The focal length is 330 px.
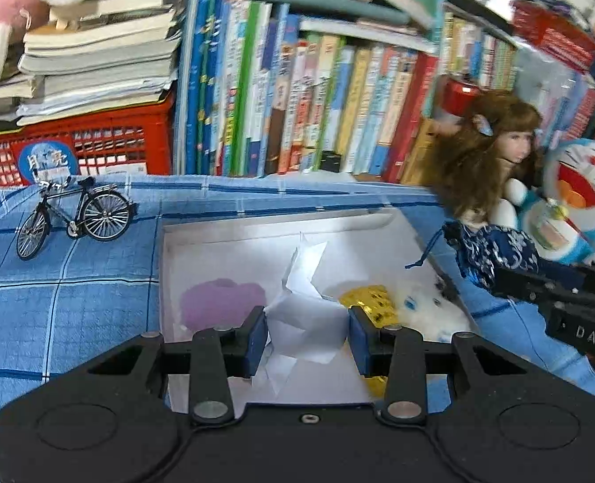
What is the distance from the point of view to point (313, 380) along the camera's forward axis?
0.277 metres

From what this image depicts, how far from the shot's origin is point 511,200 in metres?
0.450

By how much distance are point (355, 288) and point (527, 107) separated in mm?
377

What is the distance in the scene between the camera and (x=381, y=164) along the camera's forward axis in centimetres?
55.3

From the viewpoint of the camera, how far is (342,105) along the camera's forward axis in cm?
47.4

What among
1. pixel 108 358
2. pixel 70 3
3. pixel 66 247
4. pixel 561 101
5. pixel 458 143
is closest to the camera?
pixel 108 358

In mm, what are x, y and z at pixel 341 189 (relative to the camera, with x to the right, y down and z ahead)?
(67, -80, 503)

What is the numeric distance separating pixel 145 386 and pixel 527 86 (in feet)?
2.309

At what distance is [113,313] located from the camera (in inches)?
11.36

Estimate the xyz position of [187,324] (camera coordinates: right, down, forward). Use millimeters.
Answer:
(-101, 77, 286)

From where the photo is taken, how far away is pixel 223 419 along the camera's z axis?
5.7 cm

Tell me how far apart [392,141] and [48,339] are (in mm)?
554

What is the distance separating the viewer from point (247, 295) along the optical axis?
0.329 m

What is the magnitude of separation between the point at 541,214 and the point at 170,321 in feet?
1.657

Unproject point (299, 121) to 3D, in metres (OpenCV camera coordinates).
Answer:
(0.002, -0.178, 0.469)

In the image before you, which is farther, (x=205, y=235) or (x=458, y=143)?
(x=458, y=143)

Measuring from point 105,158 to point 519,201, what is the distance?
2.017 ft

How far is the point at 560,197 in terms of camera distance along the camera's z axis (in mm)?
365

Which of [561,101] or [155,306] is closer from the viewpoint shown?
[155,306]

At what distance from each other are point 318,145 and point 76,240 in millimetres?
381

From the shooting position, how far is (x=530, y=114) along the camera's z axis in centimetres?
37.7

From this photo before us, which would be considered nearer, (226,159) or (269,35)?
(269,35)

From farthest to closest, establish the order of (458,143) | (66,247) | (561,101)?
(561,101) → (458,143) → (66,247)
